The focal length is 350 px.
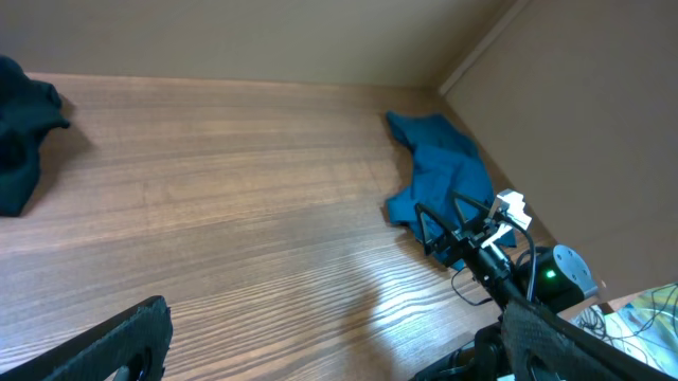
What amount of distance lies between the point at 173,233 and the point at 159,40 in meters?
0.396

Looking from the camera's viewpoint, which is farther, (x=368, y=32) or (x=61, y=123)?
(x=368, y=32)

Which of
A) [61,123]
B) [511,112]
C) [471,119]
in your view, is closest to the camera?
[61,123]

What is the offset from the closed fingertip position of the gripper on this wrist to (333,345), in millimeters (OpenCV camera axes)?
(-10, 211, 449)

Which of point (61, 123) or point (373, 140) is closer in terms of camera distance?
point (61, 123)

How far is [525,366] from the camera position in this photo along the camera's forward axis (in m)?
0.084

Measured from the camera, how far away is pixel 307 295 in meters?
0.577

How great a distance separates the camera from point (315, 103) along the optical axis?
0.892 meters

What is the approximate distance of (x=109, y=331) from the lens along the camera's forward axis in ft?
0.234

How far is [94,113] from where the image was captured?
63.0 cm

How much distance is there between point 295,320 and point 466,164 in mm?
540

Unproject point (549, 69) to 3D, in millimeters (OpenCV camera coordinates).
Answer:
(555, -325, 903)

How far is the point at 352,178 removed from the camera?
30.74 inches

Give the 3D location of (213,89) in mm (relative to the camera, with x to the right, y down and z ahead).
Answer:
(-288, -233, 781)

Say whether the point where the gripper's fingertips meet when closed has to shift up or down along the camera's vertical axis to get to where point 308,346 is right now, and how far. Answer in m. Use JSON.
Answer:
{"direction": "down", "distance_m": 0.206}

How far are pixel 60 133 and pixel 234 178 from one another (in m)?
0.295

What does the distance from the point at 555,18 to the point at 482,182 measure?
0.486 m

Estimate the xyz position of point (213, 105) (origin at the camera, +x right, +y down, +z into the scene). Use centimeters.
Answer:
(-27.7, -18.9, 75.2)

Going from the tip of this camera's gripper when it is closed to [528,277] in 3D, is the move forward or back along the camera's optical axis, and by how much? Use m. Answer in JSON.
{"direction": "forward", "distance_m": 0.350}

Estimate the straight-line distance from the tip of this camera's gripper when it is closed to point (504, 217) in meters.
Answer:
0.422

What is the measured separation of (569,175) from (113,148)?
3.404ft

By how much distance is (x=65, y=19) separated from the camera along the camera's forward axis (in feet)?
1.909

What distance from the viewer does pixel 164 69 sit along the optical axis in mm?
732

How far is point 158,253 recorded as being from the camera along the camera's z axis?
20.76 inches

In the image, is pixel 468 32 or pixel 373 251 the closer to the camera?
pixel 373 251

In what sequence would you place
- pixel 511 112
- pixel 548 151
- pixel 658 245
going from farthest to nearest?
pixel 511 112
pixel 548 151
pixel 658 245

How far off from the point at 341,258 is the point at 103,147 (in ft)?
1.531
